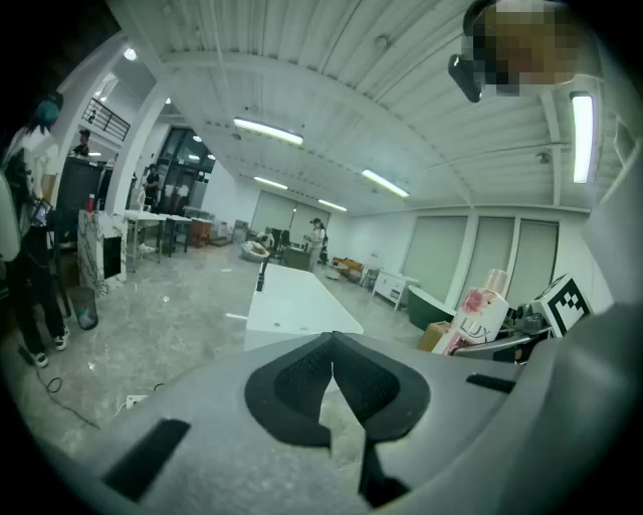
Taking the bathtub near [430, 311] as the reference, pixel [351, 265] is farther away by 3.14 m.
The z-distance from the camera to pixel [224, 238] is 5.33 m.
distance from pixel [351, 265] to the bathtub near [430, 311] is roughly 3.38 m
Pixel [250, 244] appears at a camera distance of 4.09 m.
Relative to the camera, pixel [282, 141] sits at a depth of 2.74 m.
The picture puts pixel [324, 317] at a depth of 1.09 m.
